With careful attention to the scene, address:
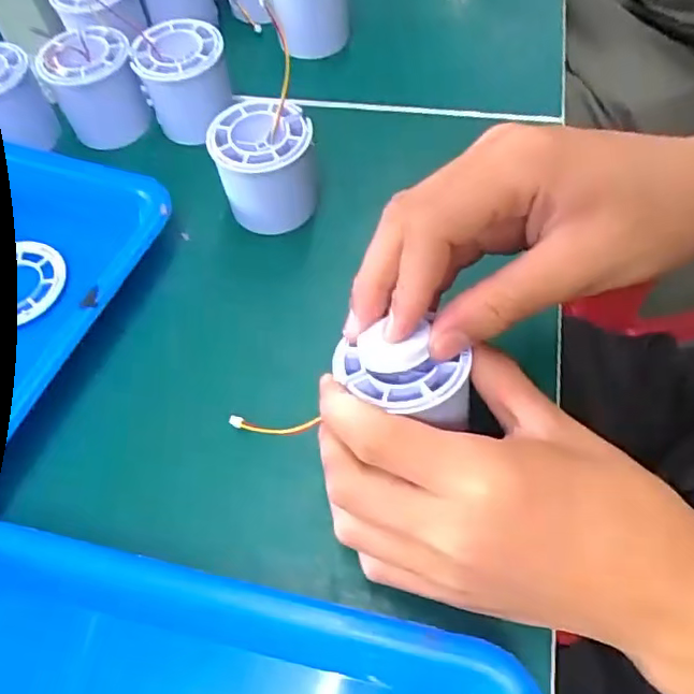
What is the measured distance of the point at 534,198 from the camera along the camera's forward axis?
0.225 metres

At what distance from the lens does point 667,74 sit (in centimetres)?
66.5

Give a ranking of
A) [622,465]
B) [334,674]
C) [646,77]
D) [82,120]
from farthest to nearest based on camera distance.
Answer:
[646,77] → [82,120] → [334,674] → [622,465]

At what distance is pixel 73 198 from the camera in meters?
0.368

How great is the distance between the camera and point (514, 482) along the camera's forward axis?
0.206 m

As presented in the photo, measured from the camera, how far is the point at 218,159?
1.086ft

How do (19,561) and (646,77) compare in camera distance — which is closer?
(19,561)

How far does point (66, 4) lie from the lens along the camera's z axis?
409mm

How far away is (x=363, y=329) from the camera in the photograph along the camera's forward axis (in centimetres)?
25.7

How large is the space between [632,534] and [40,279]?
0.315 m

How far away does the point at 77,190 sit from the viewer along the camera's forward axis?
36.8cm

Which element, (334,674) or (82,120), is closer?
(334,674)

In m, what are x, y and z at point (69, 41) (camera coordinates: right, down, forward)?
(-0.169, -0.186, 0.387)

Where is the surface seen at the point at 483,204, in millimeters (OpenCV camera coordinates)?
(48, -50, 225)

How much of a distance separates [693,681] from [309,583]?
0.473 feet

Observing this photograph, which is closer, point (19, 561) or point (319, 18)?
point (19, 561)

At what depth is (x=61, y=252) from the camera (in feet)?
1.173

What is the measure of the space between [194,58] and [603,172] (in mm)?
256

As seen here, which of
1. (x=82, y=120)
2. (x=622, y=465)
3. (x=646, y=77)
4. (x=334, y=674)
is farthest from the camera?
(x=646, y=77)

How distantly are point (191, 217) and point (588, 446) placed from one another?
0.255 metres

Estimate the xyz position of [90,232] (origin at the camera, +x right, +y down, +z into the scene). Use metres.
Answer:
(-0.144, -0.064, 0.357)

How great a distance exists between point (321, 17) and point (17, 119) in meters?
0.207

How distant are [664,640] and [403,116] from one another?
0.324 meters
